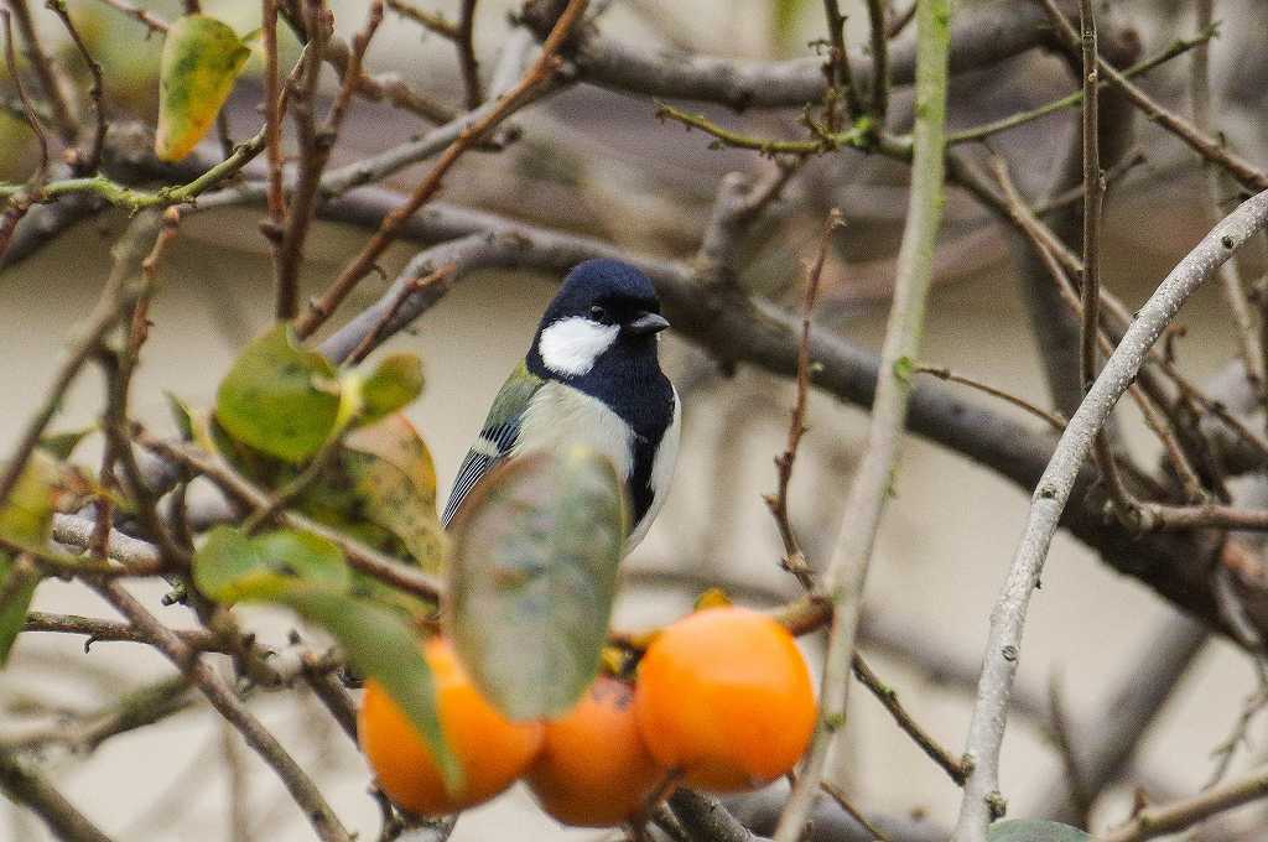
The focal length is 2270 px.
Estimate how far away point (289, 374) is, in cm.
63.3
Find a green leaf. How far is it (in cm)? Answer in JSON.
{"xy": [536, 580], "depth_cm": 62.0}
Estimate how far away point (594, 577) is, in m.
0.62
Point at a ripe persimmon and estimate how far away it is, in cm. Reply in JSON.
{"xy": [463, 736], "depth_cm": 62.9}
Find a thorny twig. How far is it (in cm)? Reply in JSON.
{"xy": [799, 417], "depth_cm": 76.8}
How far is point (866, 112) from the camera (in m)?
1.01
